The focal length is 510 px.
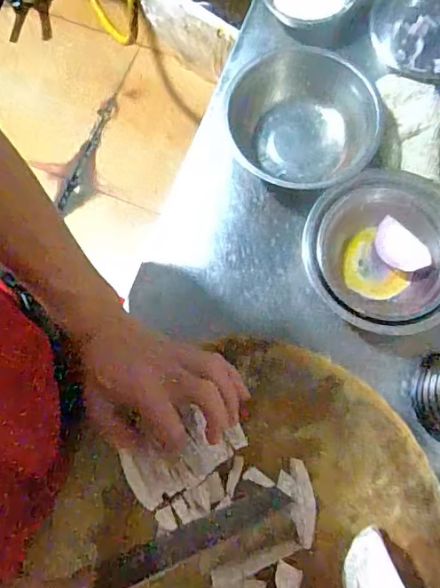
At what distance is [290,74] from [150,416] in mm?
450

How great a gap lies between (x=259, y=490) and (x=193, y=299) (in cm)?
24.0

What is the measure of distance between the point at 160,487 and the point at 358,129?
46.1cm

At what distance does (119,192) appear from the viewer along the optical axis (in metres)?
1.598

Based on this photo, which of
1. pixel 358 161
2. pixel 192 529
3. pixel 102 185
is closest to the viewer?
pixel 192 529

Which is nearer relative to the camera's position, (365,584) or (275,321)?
(365,584)

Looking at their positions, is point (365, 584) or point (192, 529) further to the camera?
point (192, 529)

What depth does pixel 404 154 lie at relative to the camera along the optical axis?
633mm

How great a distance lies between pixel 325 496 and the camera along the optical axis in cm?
47.4

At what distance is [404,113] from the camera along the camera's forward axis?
632 millimetres

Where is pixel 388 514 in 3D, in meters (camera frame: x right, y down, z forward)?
(0.157, 0.204, 0.470)

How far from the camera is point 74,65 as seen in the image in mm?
1775

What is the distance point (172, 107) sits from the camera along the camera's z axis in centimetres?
166.3

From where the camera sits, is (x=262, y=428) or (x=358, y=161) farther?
(x=358, y=161)

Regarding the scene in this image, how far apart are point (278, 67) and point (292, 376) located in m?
0.383

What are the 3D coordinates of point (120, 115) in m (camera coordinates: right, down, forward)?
(-0.322, -0.574, 1.629)

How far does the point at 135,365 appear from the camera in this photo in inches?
17.69

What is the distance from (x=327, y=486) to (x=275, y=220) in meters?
0.316

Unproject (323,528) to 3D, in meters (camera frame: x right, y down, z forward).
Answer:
(0.096, 0.217, 0.468)

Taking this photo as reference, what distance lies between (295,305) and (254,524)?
0.253 meters

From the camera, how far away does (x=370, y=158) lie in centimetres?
59.2

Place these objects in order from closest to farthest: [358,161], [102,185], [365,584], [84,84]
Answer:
[365,584] → [358,161] → [102,185] → [84,84]

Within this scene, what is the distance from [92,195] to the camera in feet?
5.233
